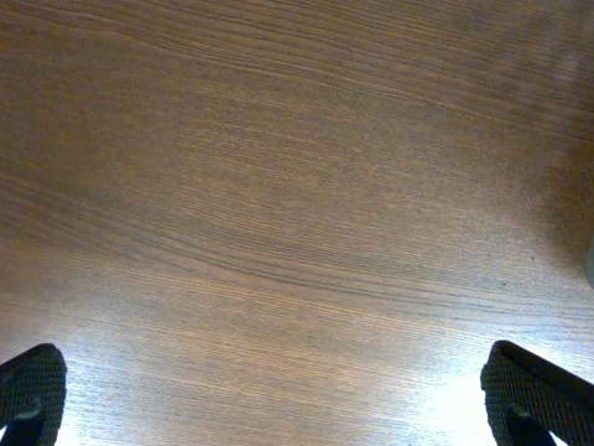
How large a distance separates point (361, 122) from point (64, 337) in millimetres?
313

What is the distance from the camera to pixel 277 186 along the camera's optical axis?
32.7 centimetres

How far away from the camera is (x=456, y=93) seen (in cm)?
31.8

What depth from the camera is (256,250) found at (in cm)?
33.6

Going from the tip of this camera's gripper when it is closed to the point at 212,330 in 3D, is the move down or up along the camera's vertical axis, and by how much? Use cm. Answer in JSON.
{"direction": "down", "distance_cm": 5.9}

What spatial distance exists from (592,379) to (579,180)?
18.1cm

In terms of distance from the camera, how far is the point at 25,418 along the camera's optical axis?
66mm

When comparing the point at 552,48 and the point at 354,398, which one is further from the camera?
the point at 354,398

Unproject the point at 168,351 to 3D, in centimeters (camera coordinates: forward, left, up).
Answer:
(34.9, 11.2, -11.2)

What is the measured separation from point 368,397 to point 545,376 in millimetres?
314

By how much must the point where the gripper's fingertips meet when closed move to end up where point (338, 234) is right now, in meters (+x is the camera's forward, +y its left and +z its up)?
(0.240, -0.037, 0.024)

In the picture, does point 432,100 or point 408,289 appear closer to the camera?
point 432,100

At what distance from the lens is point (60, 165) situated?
32.1 cm

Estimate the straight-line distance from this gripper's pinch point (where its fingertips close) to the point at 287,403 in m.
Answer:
0.294

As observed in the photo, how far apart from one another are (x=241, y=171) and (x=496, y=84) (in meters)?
0.213

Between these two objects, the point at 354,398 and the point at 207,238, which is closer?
the point at 207,238

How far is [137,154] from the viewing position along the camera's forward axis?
12.64 inches

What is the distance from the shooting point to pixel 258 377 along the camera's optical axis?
0.355m

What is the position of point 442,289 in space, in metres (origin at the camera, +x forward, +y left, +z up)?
(0.345, -0.124, -0.057)

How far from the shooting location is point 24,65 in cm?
30.8

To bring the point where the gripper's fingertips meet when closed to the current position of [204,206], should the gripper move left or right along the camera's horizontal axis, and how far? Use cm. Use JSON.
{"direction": "left", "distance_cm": 7.3}

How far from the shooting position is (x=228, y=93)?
31.5 centimetres

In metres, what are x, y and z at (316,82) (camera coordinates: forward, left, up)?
(0.315, -0.015, 0.110)

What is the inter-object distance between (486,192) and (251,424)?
28.8 centimetres

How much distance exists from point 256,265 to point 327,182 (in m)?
0.091
